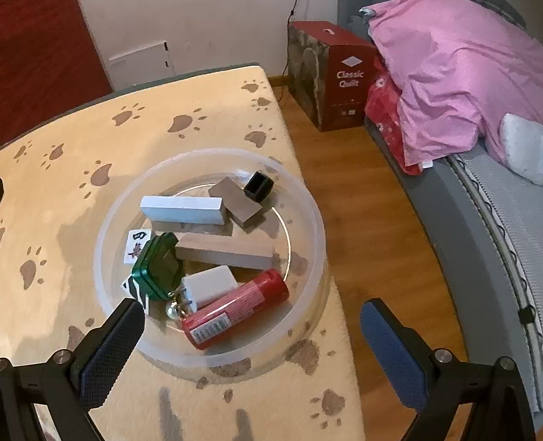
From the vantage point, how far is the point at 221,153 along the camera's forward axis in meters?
0.292

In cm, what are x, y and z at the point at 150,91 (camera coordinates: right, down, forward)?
(-23.0, -25.4, 42.9)

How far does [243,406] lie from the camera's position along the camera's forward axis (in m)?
0.184

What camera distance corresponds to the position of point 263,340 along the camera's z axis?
186 millimetres

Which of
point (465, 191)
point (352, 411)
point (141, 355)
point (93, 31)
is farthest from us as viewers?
point (93, 31)

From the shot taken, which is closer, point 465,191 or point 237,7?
point 465,191

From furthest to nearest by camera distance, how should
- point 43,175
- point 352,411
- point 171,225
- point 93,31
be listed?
1. point 93,31
2. point 43,175
3. point 171,225
4. point 352,411

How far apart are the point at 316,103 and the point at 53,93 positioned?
1321 mm

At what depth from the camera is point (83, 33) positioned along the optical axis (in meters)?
0.934

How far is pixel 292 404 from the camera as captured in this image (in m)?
0.186

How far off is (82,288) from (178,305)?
5.24 inches

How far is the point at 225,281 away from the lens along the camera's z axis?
8.71 inches

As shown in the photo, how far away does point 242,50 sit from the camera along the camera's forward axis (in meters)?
1.426

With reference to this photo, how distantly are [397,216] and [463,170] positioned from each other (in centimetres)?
38.5

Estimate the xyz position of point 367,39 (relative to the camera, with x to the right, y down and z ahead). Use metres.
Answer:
(0.556, -1.008, 1.147)

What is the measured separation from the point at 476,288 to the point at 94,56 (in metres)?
2.243

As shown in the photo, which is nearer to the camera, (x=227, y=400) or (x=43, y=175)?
(x=227, y=400)

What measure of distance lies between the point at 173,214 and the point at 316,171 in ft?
3.488

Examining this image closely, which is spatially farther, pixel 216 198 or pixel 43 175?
pixel 43 175

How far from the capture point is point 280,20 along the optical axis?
1284 millimetres

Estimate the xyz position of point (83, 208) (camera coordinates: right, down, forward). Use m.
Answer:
(-0.253, -0.018, 0.291)

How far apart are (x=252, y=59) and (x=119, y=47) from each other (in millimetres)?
886

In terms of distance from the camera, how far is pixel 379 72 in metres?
1.152
